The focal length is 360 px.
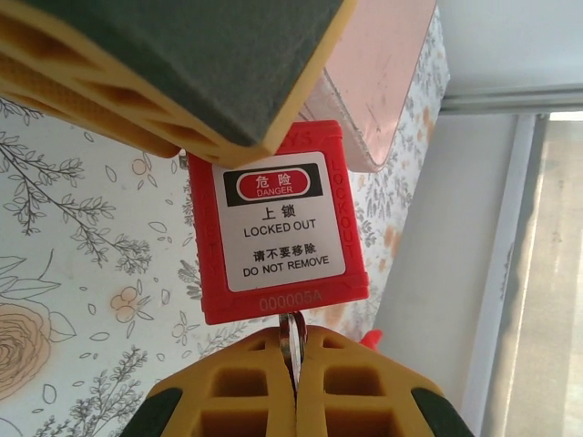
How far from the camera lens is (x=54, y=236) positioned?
144 mm

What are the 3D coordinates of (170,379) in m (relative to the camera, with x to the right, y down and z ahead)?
(-0.023, 0.031, 0.067)

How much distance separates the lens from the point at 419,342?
0.511 m

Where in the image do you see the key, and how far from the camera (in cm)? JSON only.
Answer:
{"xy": [290, 335], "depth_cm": 8.0}

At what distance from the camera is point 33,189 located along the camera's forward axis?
0.137 meters

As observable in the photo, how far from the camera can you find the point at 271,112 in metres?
0.041

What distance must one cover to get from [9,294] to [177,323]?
0.279 ft

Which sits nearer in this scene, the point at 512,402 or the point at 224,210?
the point at 224,210

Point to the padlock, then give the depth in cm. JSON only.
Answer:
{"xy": [273, 228], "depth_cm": 8.3}

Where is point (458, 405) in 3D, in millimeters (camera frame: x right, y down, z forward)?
(217, 245, 463)

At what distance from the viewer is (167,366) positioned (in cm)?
20.0

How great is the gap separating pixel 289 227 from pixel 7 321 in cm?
12.5

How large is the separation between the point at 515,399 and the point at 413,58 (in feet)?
1.477

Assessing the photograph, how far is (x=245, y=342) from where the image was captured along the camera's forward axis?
82 millimetres

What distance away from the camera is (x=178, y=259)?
0.197 meters

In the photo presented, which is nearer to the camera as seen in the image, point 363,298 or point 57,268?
point 363,298

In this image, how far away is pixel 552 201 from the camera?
0.525 meters

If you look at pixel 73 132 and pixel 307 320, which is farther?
pixel 307 320

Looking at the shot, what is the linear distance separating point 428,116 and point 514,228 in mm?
209
